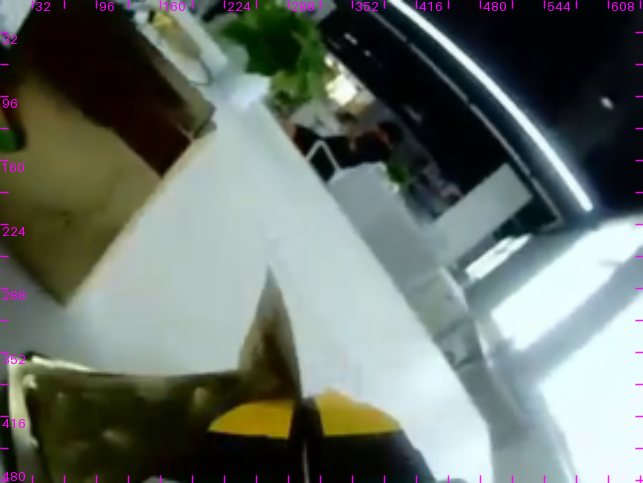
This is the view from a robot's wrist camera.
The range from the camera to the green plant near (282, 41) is 76.9cm.
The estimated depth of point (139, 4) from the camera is 64.5cm.
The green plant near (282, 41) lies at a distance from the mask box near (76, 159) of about 76.5cm.
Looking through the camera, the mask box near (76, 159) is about 14.6cm away.
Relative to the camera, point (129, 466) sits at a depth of 14.0cm.
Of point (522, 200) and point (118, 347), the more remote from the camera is point (522, 200).
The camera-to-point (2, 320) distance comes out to 14.2cm.
